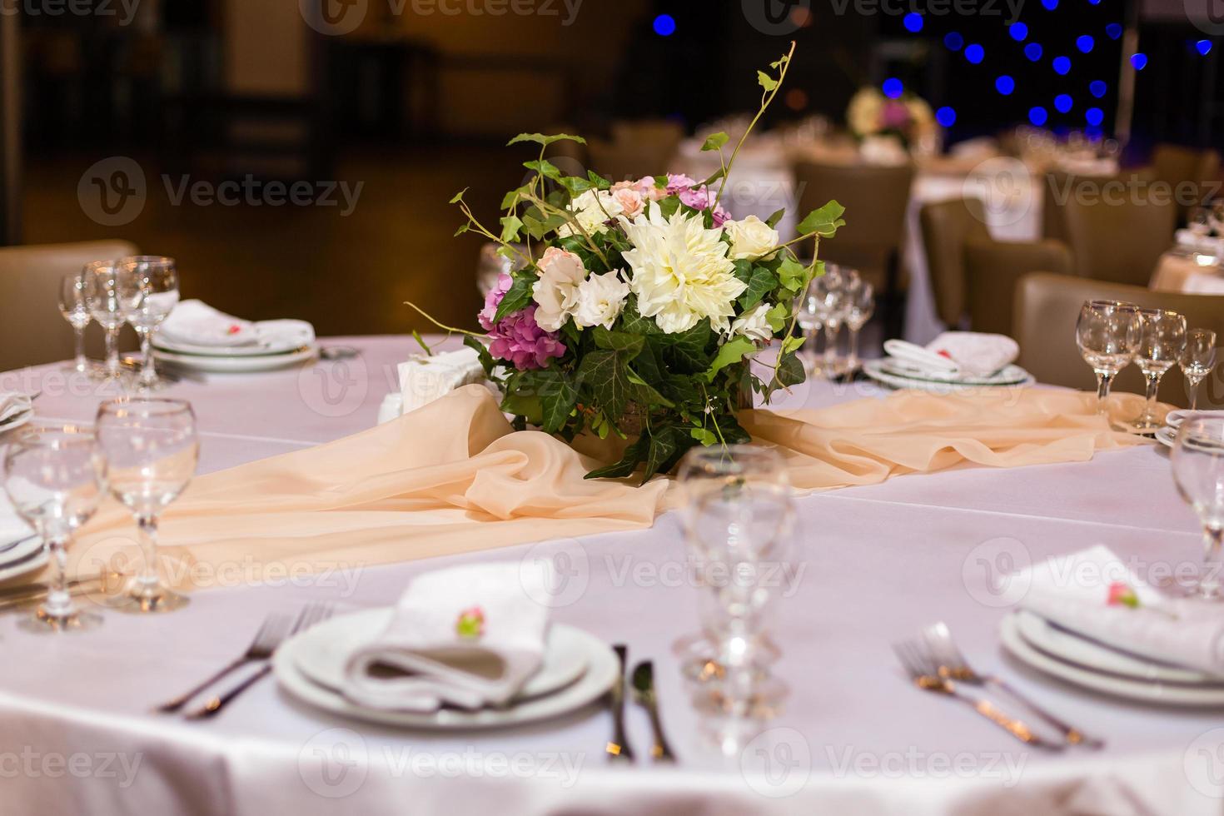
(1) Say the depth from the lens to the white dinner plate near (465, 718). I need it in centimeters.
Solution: 150.3 centimeters
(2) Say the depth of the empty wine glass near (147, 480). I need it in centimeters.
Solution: 172.5 centimeters
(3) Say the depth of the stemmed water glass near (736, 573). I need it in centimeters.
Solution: 158.7 centimeters
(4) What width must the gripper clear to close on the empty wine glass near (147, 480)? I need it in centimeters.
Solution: 7.0 centimeters
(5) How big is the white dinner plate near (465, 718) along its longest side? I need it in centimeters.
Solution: 24.5 centimeters
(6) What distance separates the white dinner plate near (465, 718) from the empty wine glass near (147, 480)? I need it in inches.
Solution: 15.5 inches
